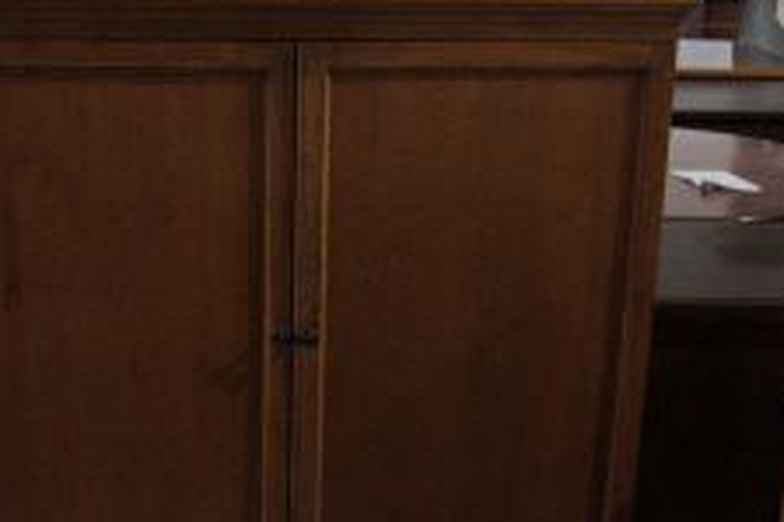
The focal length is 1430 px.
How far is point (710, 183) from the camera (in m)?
3.21
